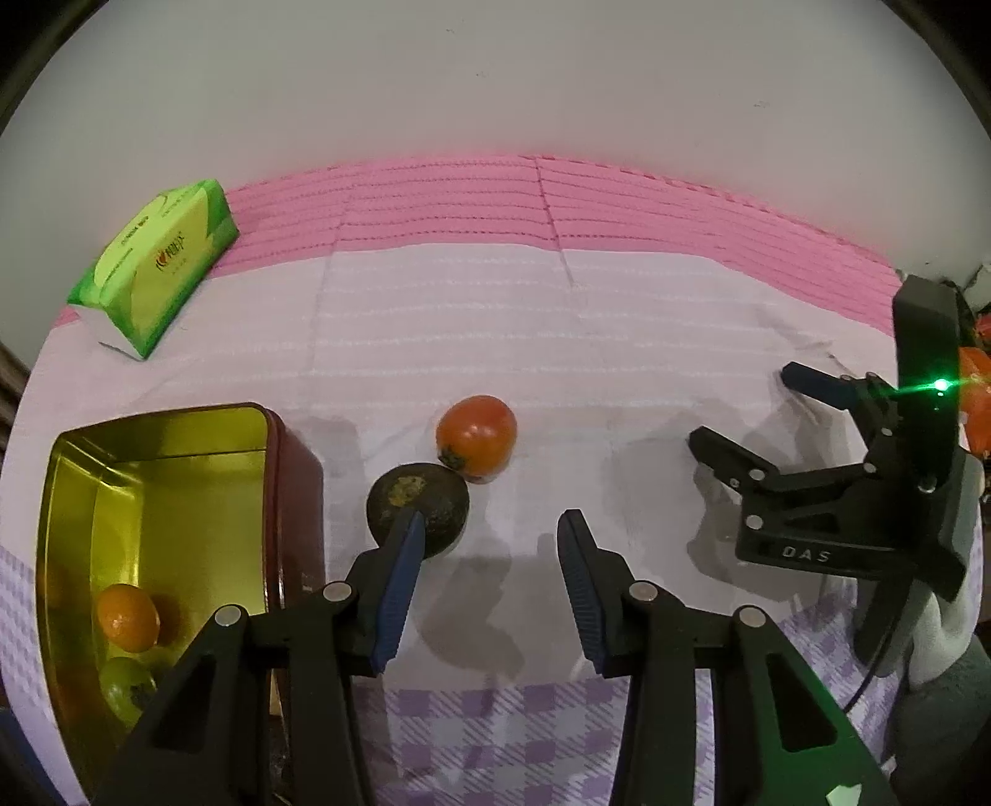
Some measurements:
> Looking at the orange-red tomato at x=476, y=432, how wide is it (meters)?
Approximately 0.032 m.
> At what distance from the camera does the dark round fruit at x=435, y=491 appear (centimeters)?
13.9 cm.
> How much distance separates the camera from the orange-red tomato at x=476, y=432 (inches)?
Roughly 5.8 in.
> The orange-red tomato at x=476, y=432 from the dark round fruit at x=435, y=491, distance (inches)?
Just about 1.1 in.
